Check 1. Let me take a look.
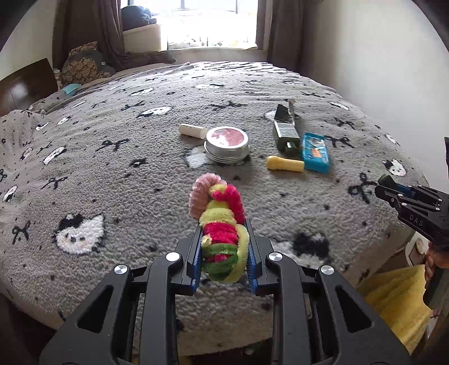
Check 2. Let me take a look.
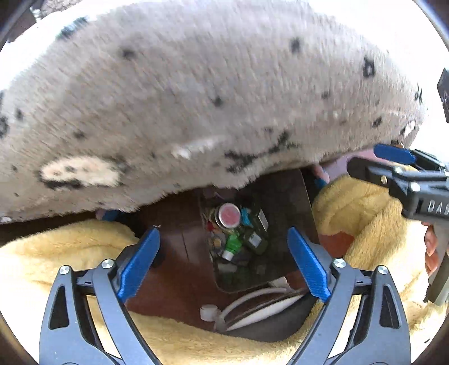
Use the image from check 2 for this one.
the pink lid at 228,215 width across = 6 cm.
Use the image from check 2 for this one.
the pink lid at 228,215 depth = 43 cm.
